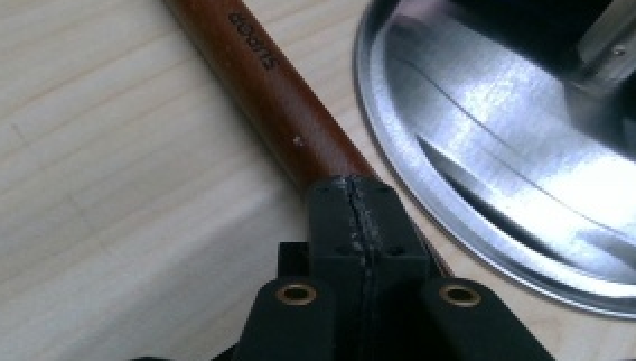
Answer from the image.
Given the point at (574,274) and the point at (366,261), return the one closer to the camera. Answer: The point at (366,261)
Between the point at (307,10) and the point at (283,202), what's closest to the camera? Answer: The point at (283,202)
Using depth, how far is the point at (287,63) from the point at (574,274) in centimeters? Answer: 9.4 cm
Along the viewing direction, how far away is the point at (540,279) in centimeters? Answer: 12.9 cm
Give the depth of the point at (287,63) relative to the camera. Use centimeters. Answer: 11.9 cm
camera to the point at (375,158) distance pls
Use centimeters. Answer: 13.9 cm
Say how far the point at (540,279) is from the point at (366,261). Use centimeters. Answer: 7.3 cm
